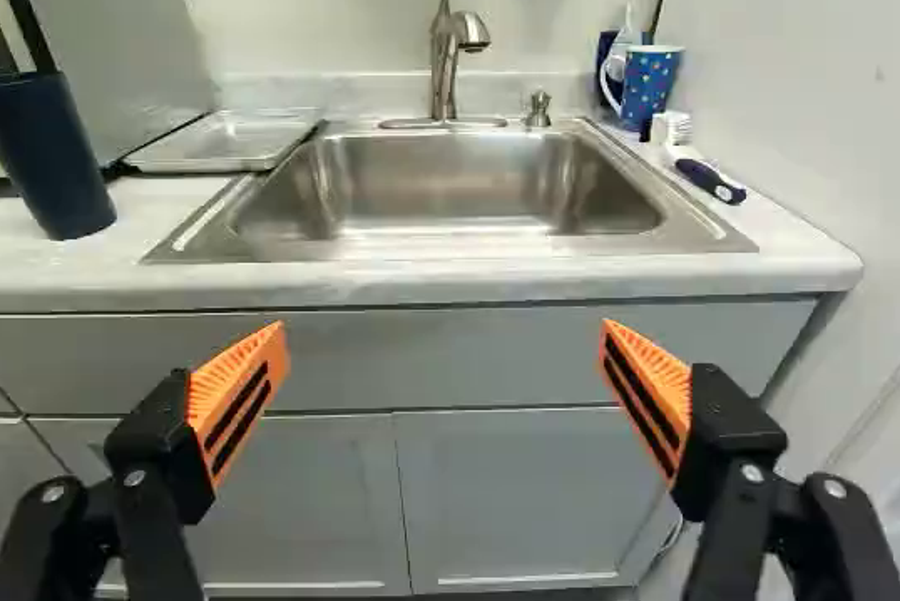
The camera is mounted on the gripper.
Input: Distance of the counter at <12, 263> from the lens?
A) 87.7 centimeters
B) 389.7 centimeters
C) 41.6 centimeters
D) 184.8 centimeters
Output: C) 41.6 centimeters
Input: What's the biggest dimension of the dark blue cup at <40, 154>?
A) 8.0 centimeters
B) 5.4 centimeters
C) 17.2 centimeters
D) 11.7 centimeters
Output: C) 17.2 centimeters
